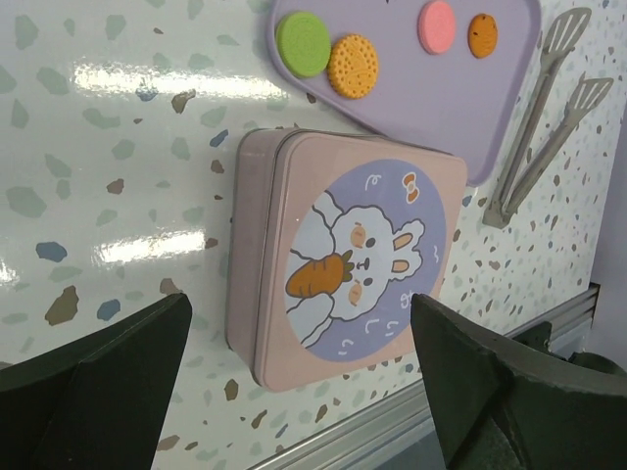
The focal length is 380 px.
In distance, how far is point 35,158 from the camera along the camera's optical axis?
8.28 inches

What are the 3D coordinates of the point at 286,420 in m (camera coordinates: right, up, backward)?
(-0.032, -0.175, -0.363)

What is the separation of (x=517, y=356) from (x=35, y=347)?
26.6 centimetres

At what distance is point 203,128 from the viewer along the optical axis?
25.8cm

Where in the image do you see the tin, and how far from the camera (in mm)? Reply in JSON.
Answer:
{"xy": [353, 255], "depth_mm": 276}

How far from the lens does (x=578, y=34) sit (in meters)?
0.436

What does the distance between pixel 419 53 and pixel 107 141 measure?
0.903 ft

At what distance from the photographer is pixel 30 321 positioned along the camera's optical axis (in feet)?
0.744

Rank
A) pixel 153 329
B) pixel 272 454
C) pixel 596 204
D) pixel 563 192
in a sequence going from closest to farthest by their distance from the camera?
pixel 153 329 < pixel 272 454 < pixel 563 192 < pixel 596 204

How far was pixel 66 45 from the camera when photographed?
0.679 feet

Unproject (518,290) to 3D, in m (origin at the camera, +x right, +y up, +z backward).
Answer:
(0.301, -0.079, -0.574)

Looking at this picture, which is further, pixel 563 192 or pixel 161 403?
pixel 563 192

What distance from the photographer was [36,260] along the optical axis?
222mm

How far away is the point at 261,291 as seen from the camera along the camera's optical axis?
0.249 metres

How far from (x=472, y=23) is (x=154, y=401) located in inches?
16.64

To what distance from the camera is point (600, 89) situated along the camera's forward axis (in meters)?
0.516

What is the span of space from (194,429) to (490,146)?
0.420 meters

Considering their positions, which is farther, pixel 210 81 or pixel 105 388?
pixel 210 81
